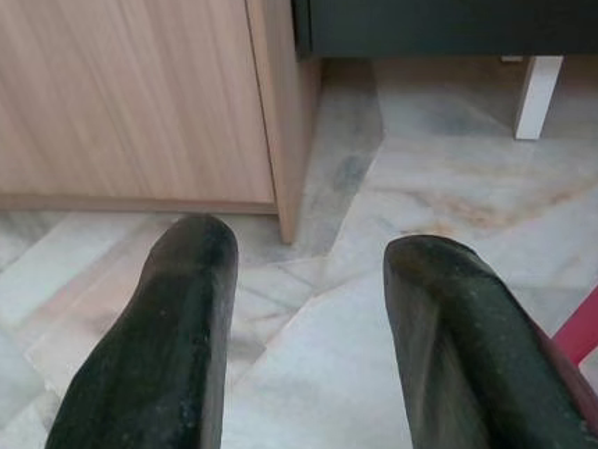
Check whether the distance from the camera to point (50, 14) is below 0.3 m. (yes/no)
No.
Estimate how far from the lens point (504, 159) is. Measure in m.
Approximately 0.947 m.
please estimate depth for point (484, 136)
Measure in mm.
Estimated at 984 mm.
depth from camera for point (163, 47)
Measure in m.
Looks like 0.624 m.
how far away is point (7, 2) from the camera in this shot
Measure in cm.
About 60.3 cm.
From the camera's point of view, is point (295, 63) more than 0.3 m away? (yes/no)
Yes.
